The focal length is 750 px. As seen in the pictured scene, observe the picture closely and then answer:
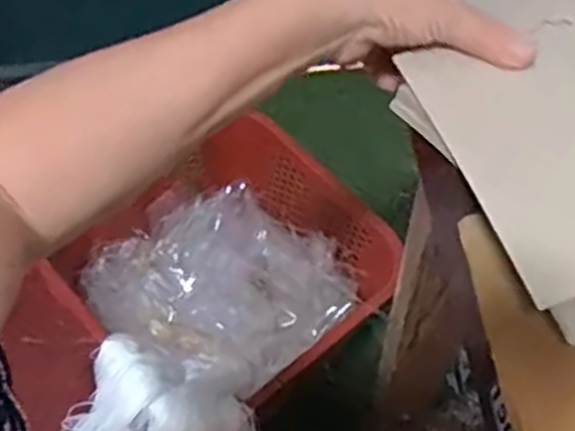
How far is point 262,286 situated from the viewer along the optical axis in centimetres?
110.4

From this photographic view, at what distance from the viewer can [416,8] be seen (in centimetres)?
39.9

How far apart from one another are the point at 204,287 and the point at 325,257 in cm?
18.4

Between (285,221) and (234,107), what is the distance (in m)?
0.732

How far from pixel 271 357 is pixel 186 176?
0.313 metres

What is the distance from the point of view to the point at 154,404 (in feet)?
2.831

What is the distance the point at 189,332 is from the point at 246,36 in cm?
75.4

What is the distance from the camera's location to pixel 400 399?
1.176 metres

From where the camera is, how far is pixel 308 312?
107.3 centimetres

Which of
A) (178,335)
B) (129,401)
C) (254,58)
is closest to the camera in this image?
(254,58)

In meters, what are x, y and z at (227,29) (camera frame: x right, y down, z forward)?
(-0.031, -0.096, 0.387)

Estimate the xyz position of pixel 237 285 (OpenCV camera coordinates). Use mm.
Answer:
(-74, 104, 1109)

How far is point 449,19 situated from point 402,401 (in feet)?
2.860

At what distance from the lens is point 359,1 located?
392 mm

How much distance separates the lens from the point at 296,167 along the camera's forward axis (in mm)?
1146

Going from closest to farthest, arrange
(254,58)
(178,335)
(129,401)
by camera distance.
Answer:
(254,58)
(129,401)
(178,335)

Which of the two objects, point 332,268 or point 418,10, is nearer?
point 418,10

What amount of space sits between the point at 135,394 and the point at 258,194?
0.390 metres

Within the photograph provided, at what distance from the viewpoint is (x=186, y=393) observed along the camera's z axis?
2.871 ft

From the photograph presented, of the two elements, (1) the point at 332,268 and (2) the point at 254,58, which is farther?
(1) the point at 332,268

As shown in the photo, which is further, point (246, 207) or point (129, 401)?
point (246, 207)

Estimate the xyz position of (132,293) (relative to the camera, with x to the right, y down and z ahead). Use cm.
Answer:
(-23.6, 11.9, 114.5)

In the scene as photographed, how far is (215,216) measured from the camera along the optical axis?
1137mm
